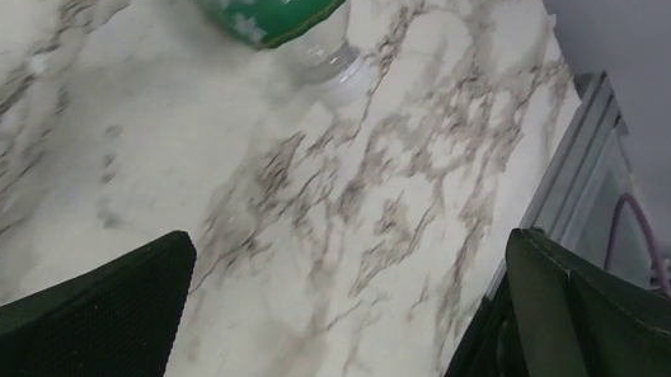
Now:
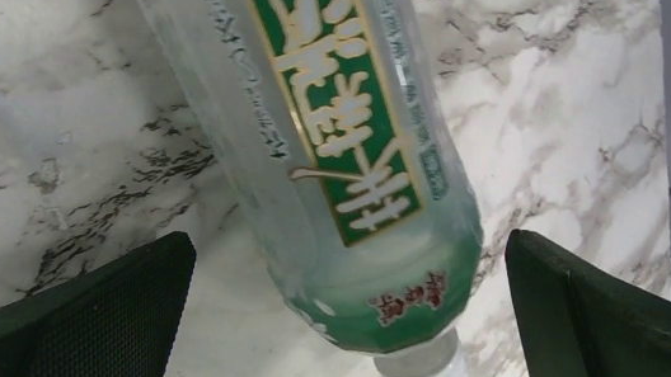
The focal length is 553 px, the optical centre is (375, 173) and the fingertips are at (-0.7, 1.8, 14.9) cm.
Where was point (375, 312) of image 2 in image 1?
out of view
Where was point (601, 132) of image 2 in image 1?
out of view
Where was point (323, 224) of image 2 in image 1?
out of view
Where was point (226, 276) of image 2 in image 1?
[185, 36]
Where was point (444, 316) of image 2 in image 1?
out of view
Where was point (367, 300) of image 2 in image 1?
out of view
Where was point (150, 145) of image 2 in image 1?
out of view
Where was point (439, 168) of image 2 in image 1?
out of view
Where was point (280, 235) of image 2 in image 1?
out of view
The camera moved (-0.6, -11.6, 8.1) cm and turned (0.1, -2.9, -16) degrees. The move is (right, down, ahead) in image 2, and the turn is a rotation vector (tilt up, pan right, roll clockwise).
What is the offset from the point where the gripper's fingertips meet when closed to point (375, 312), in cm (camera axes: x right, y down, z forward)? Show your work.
In image 1: out of view, so can't triangulate
Depth by eye ≈ 14.2 cm
Right of the camera = (x - centre x) · depth / focal length = (375 - 375) · 14.2 / 553 = 0.0 cm
Down from the camera = (y - centre y) · depth / focal length = (312 - 173) · 14.2 / 553 = 3.6 cm
From the fingertips = (right, down, depth) - fingertips = (0.0, 3.6, 14.2) - (-0.7, 1.8, 14.9) = (0.7, 1.8, -0.7) cm
Would closing now pinch that exact spot? yes
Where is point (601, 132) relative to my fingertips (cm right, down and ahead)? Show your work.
In image 1: out of view, so can't triangulate
Depth by eye ≈ 32.6 cm
Right of the camera = (x - centre x) · depth / focal length = (601 - 375) · 32.6 / 553 = 13.3 cm
Down from the camera = (y - centre y) · depth / focal length = (132 - 173) · 32.6 / 553 = -2.4 cm
From the fingertips = (right, down, depth) - fingertips = (13.3, -2.4, 32.6) - (-0.7, 1.8, 14.9) = (14.0, -4.2, 17.7) cm
Would closing now pinch that exact spot? no
